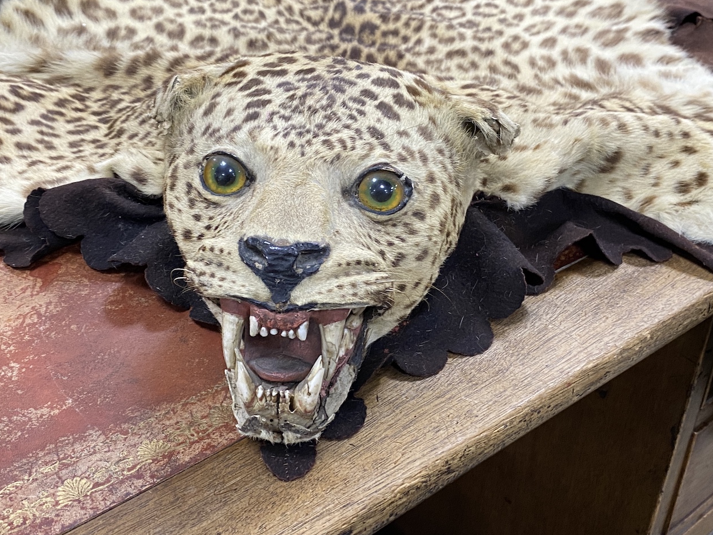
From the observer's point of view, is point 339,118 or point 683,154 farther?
point 683,154

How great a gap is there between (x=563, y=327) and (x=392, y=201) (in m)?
0.19

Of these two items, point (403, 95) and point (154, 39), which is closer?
point (403, 95)

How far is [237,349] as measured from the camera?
634 millimetres

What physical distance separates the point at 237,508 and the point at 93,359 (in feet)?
0.59

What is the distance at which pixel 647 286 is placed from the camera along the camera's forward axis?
2.59 feet

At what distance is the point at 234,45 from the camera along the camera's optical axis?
1010mm

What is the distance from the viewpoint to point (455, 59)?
1.03 metres

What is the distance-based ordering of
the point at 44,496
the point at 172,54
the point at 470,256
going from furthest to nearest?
the point at 172,54 → the point at 470,256 → the point at 44,496

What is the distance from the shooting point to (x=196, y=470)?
623 mm

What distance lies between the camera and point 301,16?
107 centimetres

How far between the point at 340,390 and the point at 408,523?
84 cm

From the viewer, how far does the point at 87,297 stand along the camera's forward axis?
2.50ft

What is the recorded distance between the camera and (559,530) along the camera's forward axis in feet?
3.80

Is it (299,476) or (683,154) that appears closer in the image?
(299,476)

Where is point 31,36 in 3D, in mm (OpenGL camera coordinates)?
(-335, 238, -967)

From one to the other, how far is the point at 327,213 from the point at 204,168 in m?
0.10

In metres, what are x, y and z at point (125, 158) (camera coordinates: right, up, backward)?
(-0.20, 0.09, -0.81)

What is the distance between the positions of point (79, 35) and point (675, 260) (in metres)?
0.63

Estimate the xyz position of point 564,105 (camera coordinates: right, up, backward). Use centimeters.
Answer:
(21, 16, -94)

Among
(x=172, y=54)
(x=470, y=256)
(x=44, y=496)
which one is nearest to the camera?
(x=44, y=496)

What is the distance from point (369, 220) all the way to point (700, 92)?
0.49m

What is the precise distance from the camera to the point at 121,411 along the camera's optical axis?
2.17ft
